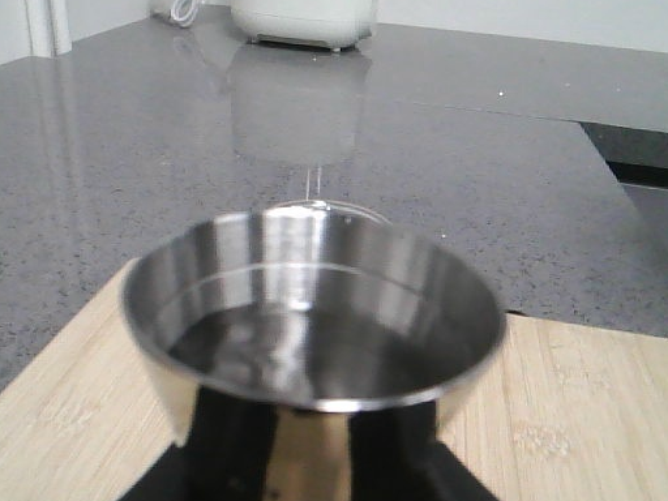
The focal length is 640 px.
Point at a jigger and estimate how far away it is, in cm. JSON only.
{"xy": [313, 341], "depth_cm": 12.1}
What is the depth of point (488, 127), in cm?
64.4
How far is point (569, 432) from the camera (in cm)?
22.8
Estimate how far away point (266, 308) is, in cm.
11.5
